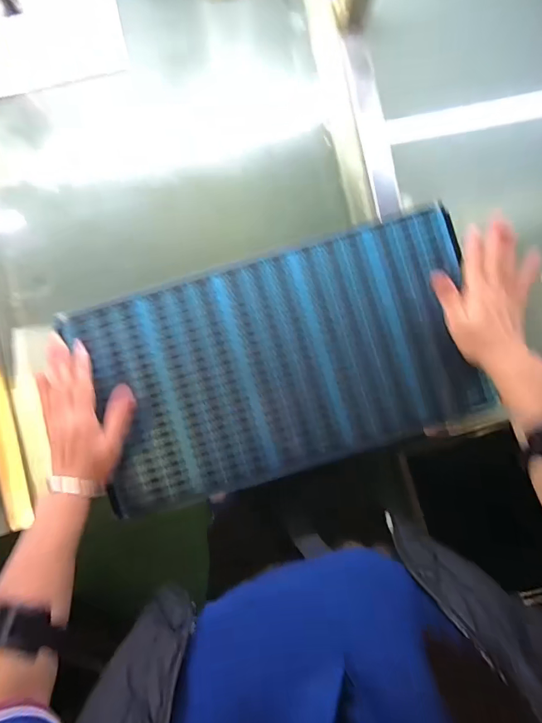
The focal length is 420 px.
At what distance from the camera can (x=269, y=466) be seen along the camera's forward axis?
50.9cm

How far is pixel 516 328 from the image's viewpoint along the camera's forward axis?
0.462 m

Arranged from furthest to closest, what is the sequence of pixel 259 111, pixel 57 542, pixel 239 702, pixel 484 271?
pixel 259 111 > pixel 484 271 > pixel 57 542 > pixel 239 702

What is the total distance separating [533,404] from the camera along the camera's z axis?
0.420 m

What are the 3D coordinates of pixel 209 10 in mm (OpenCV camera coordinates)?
(-75, -427, 515)

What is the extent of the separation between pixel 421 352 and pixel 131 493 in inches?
15.21

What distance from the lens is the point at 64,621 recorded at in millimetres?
383

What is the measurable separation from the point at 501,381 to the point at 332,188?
11.49 inches

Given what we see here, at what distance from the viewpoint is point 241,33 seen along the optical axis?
20.51 inches

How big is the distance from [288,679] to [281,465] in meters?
0.293

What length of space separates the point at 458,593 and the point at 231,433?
30.2 centimetres

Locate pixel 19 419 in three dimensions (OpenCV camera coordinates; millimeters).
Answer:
(-302, 70, 507)

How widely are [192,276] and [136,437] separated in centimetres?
20.3

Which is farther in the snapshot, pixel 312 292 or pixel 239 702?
pixel 312 292

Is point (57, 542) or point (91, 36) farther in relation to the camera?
point (91, 36)

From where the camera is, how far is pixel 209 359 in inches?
19.79

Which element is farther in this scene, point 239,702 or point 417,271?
point 417,271

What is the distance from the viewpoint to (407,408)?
51.2cm

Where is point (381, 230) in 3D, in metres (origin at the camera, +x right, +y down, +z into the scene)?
(0.134, -0.160, 0.513)

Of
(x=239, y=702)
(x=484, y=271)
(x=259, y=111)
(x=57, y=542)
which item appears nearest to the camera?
(x=239, y=702)

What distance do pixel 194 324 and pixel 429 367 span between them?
0.289m

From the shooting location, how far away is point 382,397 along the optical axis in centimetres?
50.9

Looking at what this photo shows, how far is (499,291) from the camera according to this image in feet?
1.553
